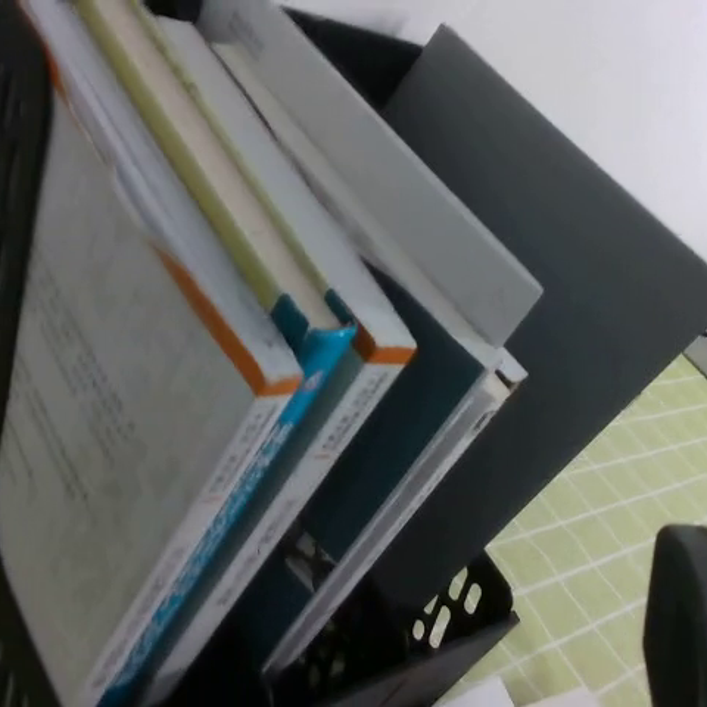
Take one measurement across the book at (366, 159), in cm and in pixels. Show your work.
True size ≈ 2.7 cm
Edges: (344, 181), (394, 134)
Apparent size = √((394 − 344)² + (181 − 134)²) = 69 px
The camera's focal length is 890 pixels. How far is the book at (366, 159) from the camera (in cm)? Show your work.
Distance from the camera = focal length × true size ÷ apparent size = 890 × 2.7 ÷ 69 = 34.8 cm
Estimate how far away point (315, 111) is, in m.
0.358
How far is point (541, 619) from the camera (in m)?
0.636
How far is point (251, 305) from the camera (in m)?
0.254
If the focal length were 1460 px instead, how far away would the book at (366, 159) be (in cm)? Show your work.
Distance from the camera = focal length × true size ÷ apparent size = 1460 × 2.7 ÷ 69 = 57.1 cm
